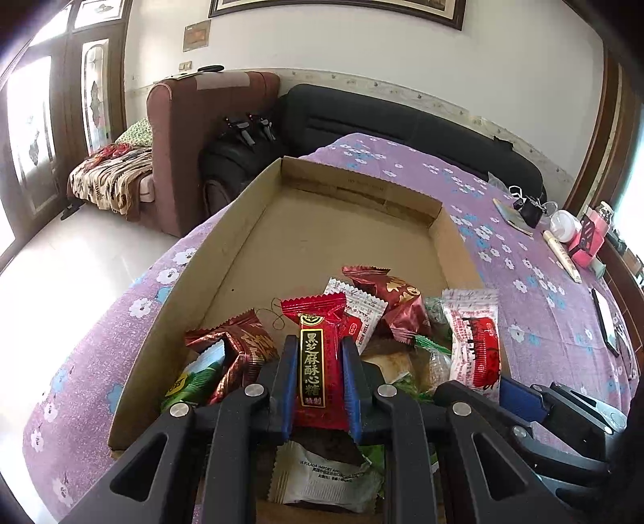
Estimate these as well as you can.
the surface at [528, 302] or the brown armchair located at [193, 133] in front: the surface at [528, 302]
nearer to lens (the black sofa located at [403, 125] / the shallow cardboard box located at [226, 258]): the shallow cardboard box
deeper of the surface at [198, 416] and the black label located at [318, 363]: the black label located at [318, 363]
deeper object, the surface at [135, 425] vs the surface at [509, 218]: the surface at [509, 218]
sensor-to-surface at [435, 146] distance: 118.3 centimeters
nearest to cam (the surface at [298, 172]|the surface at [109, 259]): the surface at [298, 172]
